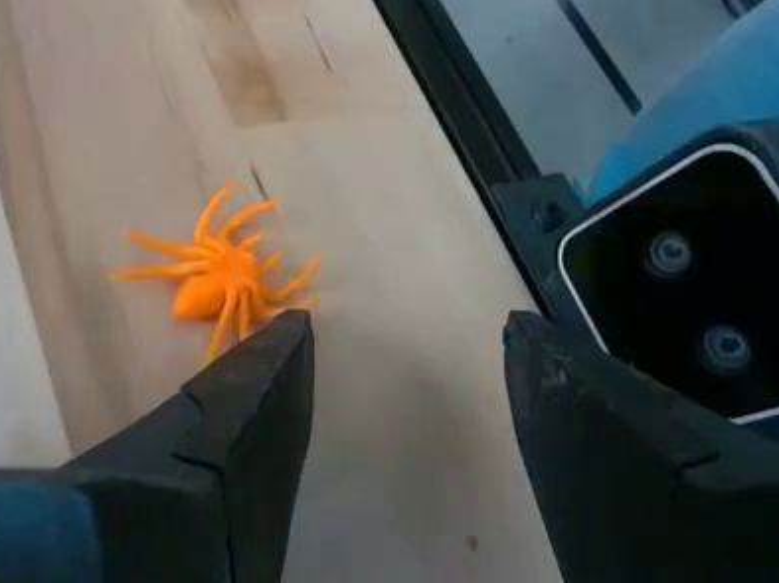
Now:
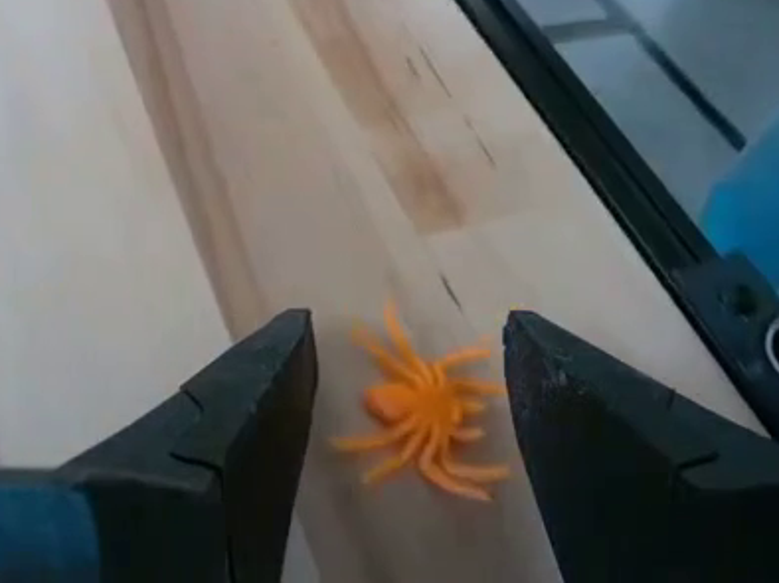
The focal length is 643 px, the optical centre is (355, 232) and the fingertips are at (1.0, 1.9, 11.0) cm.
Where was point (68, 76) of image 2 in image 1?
out of view
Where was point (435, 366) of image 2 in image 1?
[221, 235]
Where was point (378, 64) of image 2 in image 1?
out of view
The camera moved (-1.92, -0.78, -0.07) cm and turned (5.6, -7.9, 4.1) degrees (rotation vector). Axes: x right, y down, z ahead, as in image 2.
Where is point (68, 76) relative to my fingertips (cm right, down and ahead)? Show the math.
In image 1: out of view, so can't triangulate
Depth by eye ~ 12.5 cm
Right of the camera = (x - centre x) * depth / focal length = (68 - 355) * 12.5 / 643 = -5.6 cm
Down from the camera = (y - centre y) * depth / focal length = (76 - 232) * 12.5 / 643 = -3.0 cm
From the fingertips = (right, down, depth) - fingertips = (-5.6, -3.0, 12.5) - (1.0, 1.9, 11.0) = (-6.6, -4.9, 1.5) cm
Between the fingers? no
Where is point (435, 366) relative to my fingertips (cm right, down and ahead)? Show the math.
In image 1: (221, 235)
Lens distortion: small
Without the rotation = (221, 235) rotated by (-5.6, 7.9, -4.1) degrees = (314, 304)
Parallax in x = 314 - 435 = -121 px
Pixels from centre = 314 - 355 = -41 px
Depth = (focal length * move right - pixels from centre * move ahead) / parallax = (643 * (-1.92) - (-41) * (-0.07)) / (-121) = (-1234.56 - 2.87) / (-121) = -1237.43 / (-121) = 10.2 cm
Right of the camera = (x - centre x) * depth / focal length = (435 - 355) * 10.2 / 643 = 1.3 cm
Down from the camera = (y - centre y) * depth / focal length = (366 - 232) * 10.2 / 643 = 2.1 cm
From the fingertips = (right, down, depth) - fingertips = (1.3, 2.1, 10.2) - (1.0, 1.9, 11.0) = (0.3, 0.2, -0.8) cm
Between the fingers? yes
